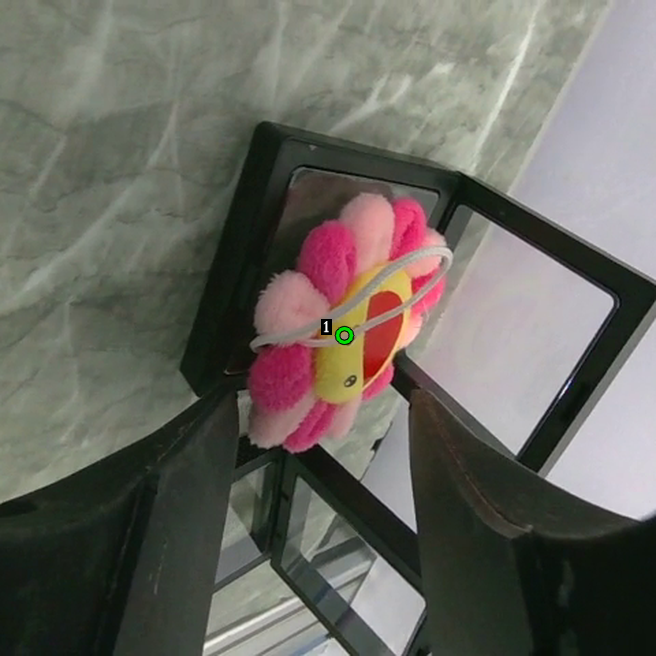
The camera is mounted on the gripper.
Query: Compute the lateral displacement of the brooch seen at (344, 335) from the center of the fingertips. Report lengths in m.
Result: 0.006 m right.
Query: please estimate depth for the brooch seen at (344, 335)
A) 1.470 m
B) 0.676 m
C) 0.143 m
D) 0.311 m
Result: C
